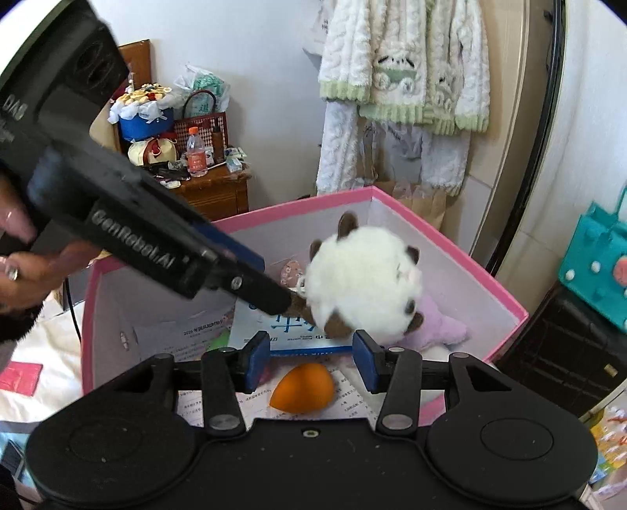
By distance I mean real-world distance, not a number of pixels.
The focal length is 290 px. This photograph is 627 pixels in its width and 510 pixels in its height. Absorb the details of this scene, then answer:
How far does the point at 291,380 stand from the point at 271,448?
16.2 cm

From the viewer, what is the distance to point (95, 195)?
7.2 centimetres

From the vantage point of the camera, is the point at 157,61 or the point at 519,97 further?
the point at 157,61

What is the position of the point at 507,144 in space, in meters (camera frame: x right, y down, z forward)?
(0.656, -0.423, 0.741)

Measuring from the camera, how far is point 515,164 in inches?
31.78

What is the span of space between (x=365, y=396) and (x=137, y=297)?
0.215 meters

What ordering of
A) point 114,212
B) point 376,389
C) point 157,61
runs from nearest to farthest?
1. point 114,212
2. point 376,389
3. point 157,61

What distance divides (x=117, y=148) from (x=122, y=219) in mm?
1058

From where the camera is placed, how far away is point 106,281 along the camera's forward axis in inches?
7.87

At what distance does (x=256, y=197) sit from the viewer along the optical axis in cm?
138.3

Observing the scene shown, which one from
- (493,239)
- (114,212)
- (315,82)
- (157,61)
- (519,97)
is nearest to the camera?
(114,212)

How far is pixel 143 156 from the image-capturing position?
2.693 feet

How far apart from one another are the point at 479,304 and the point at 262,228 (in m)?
0.193

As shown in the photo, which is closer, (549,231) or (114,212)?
(114,212)

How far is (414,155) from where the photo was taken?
1.120m

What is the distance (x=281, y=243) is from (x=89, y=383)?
20.3cm

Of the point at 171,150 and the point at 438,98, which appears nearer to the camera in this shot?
the point at 438,98

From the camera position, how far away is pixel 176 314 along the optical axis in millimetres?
264

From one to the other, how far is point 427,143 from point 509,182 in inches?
13.48

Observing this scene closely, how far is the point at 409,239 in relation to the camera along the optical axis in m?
0.259

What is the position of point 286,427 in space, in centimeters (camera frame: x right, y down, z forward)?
(-0.5, 3.6, 6.1)

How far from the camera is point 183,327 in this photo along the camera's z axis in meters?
0.270

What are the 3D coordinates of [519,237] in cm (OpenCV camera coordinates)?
(65.5, -10.7, 74.4)
